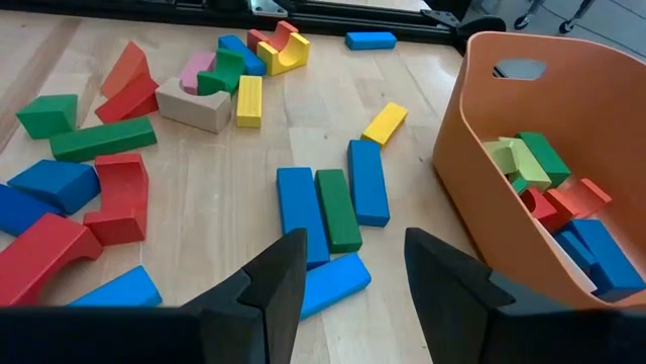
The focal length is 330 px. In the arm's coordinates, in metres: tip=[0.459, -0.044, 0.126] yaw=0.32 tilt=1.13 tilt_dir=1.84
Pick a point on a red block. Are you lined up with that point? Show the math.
Red block: pixel (57, 242)
Going straight down, the gripper lands at: (318, 354)
Offset right in the image ≈ -0.159 m
Offset up in the image ≈ 0.043 m
Image right, in the arm's axes = (cos(yaw), sin(yaw)) = (cos(0.32), sin(0.32)) = (0.949, 0.315)
Image up, in the arm's axes = (-sin(yaw), cos(yaw)) = (-0.315, 0.949)
Move = offset right × image right + offset up × image up = -0.159 × (0.949, 0.315) + 0.043 × (-0.315, 0.949) = (-0.164, -0.009) m
Target = tip + move = (0.459, -0.044) + (-0.164, -0.009) = (0.295, -0.053) m
Distance to move = √((-0.164)² + (-0.009)²) = 0.164 m
Lined up (within 0.02 m)? 0.164 ≥ 0.02, so no
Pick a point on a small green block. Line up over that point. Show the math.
Small green block: pixel (47, 116)
Going straight down, the gripper lands at: (318, 354)
Offset right in the image ≈ -0.227 m
Offset up in the image ≈ 0.155 m
Image right, in the arm's axes = (cos(yaw), sin(yaw)) = (cos(0.32), sin(0.32)) = (0.949, 0.315)
Image up, in the arm's axes = (-sin(yaw), cos(yaw)) = (-0.315, 0.949)
Move = offset right × image right + offset up × image up = -0.227 × (0.949, 0.315) + 0.155 × (-0.315, 0.949) = (-0.264, 0.076) m
Target = tip + move = (0.459, -0.044) + (-0.264, 0.076) = (0.195, 0.032) m
Distance to move = √((-0.264)² + 0.076²) = 0.275 m
Lined up before the move (within 0.02 m)? 0.275 ≥ 0.02, so no
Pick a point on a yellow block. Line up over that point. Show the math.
Yellow block: pixel (249, 89)
Going straight down, the gripper lands at: (318, 354)
Offset right in the image ≈ -0.080 m
Offset up in the image ≈ 0.239 m
Image right, in the arm's axes = (cos(yaw), sin(yaw)) = (cos(0.32), sin(0.32)) = (0.949, 0.315)
Image up, in the arm's axes = (-sin(yaw), cos(yaw)) = (-0.315, 0.949)
Move = offset right × image right + offset up × image up = -0.080 × (0.949, 0.315) + 0.239 × (-0.315, 0.949) = (-0.151, 0.202) m
Target = tip + move = (0.459, -0.044) + (-0.151, 0.202) = (0.308, 0.158) m
Distance to move = √((-0.151)² + 0.202²) = 0.252 m
Lined up before the move (within 0.02 m)? 0.252 ≥ 0.02, so no
